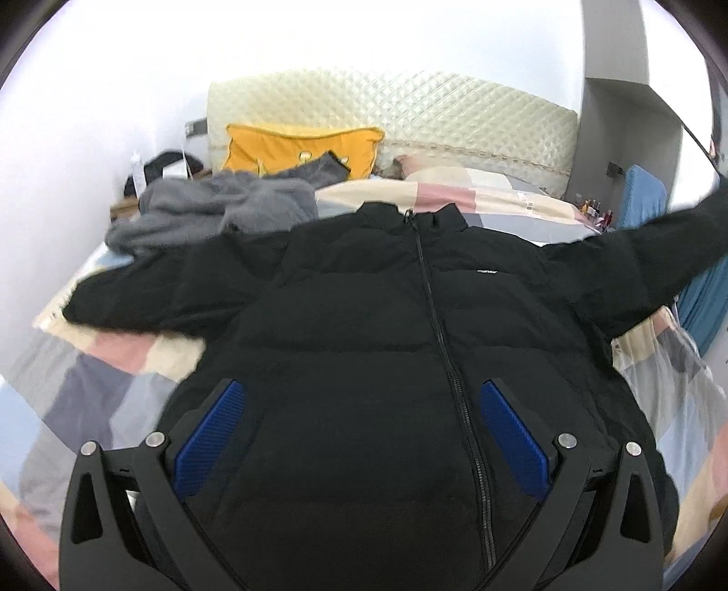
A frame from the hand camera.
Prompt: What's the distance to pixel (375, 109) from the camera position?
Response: Approx. 95.1 cm.

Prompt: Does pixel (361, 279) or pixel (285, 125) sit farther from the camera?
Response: Pixel (285, 125).

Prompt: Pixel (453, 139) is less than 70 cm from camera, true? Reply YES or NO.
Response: NO.

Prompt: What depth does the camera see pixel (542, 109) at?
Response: Approx. 84.4 cm.

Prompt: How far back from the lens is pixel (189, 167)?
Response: Approx. 109.7 cm.

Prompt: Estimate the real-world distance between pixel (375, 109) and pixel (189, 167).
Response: Approx. 93.4 cm.

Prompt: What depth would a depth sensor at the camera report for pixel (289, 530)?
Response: Approx. 12.9 cm.

